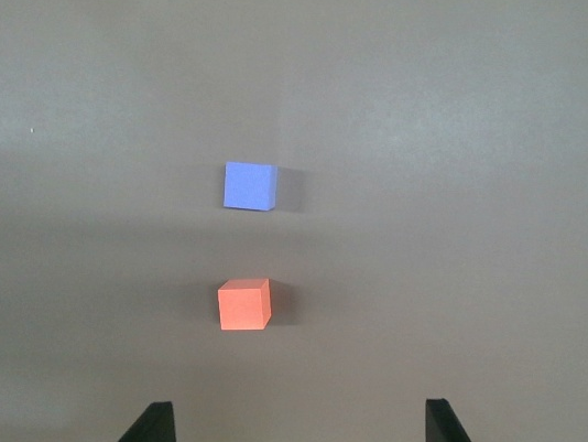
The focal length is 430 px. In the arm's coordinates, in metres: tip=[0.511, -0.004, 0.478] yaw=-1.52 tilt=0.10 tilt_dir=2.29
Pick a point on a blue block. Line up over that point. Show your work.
Blue block: pixel (251, 183)
Spot straight below the gripper: (342, 235)
Offset right in the image ≈ -0.120 m
Offset up in the image ≈ 0.079 m
Image right, in the arm's axes = (cos(yaw), sin(yaw)) = (cos(-1.52), sin(-1.52)) = (0.051, -0.999)
Image up, in the arm's axes = (-sin(yaw), cos(yaw)) = (0.999, 0.051)
Move = offset right × image right + offset up × image up = -0.120 × (0.051, -0.999) + 0.079 × (0.999, 0.051) = (0.073, 0.124) m
Target = tip + move = (0.511, -0.004) + (0.073, 0.124) = (0.584, 0.120) m
Length of the move = √(0.073² + 0.124²) = 0.144 m
Lined up before moving (within 0.02 m)? 0.144 ≥ 0.02, so no
